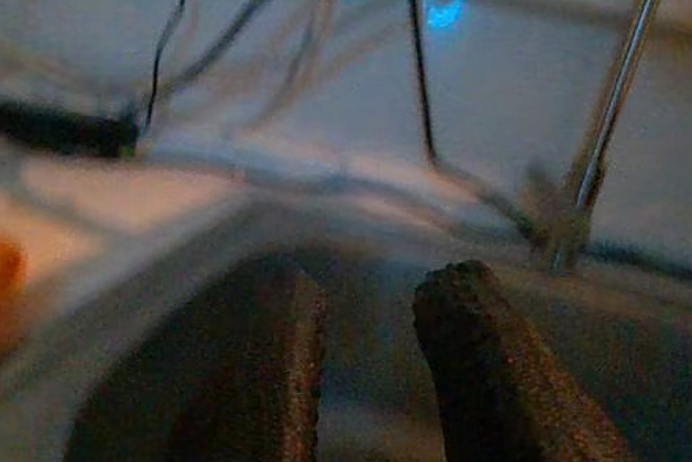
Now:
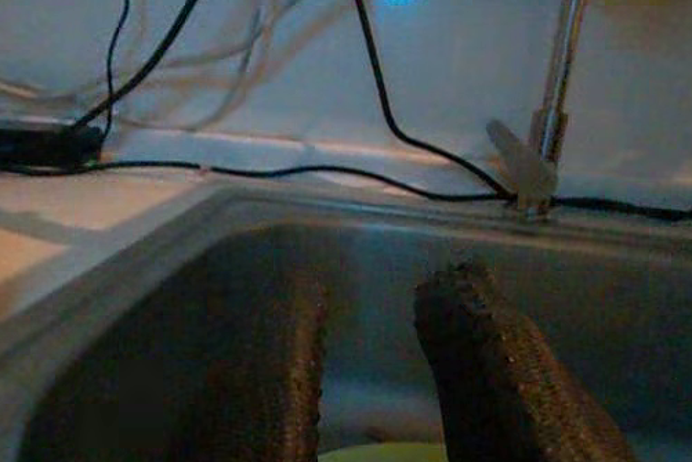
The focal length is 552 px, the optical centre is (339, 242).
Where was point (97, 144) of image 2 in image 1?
[135, 137]
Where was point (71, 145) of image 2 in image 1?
[109, 135]
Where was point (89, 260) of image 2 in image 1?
[122, 264]
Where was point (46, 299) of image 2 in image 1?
[80, 304]
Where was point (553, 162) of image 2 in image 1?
[587, 209]
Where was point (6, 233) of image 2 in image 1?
[43, 223]
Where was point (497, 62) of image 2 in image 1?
[543, 104]
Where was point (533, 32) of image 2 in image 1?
[583, 78]
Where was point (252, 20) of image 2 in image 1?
[303, 31]
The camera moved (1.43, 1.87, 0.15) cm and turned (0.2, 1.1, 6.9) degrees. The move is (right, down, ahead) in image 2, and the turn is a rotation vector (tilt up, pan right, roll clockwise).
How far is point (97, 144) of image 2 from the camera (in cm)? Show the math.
Match in image 1: (135, 137)
Lens distortion: small
With the camera's turn undone = (135, 137) rotated by (-0.2, -1.1, -6.9) degrees = (112, 164)
Disparity in y = 164 - 144 = 20 px
Pixels from centre = 164 - 242 = -78 px
Depth = (focal length * move down - pixels from centre * move ahead) / disparity = (552 * 1.87 - (-78) * 0.15) / 20 = (1032.24 - (-11.7)) / 20 = 1043.94 / 20 = 52.2 cm
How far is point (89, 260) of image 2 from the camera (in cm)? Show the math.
Match in image 1: (122, 264)
Lens distortion: small
With the camera's turn undone = (122, 264) rotated by (-0.2, -1.1, -6.9) degrees = (114, 293)
Disparity in y = 293 - 260 = 33 px
Pixels from centre = 293 - 242 = 51 px
Depth = (focal length * move down - pixels from centre * move ahead) / disparity = (552 * 1.87 - 51 * 0.15) / 33 = (1032.24 - 7.65) / 33 = 1024.59 / 33 = 31.0 cm
